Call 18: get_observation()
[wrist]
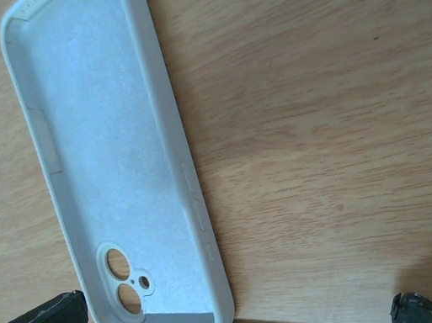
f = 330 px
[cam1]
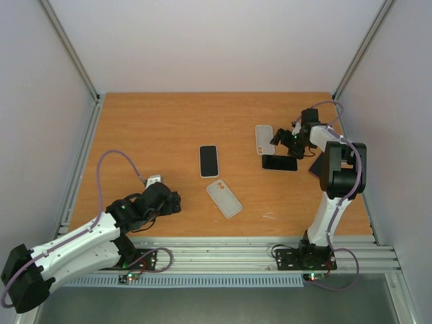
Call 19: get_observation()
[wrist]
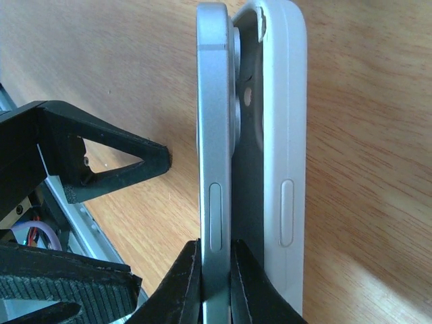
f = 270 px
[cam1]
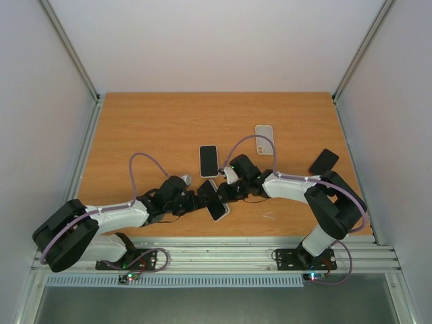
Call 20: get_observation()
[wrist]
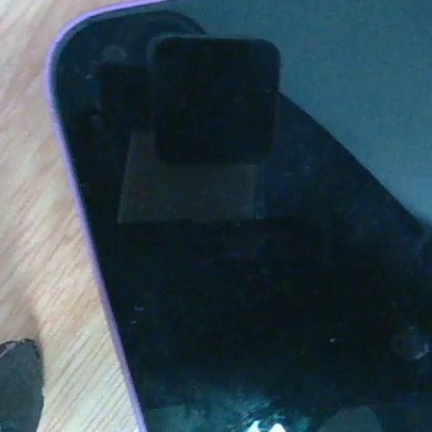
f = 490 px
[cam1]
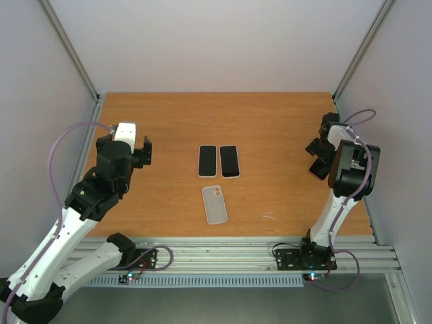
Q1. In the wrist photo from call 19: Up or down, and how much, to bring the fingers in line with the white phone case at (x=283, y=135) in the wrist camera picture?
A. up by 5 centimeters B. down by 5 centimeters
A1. A

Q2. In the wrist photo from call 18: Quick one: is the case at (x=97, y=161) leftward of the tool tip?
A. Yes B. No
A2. A

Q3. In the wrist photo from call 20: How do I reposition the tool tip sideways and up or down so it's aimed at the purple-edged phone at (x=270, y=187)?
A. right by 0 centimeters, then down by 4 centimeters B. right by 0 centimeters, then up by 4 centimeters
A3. B

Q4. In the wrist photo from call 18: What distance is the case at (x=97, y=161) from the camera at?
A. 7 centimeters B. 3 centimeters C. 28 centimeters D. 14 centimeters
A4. D

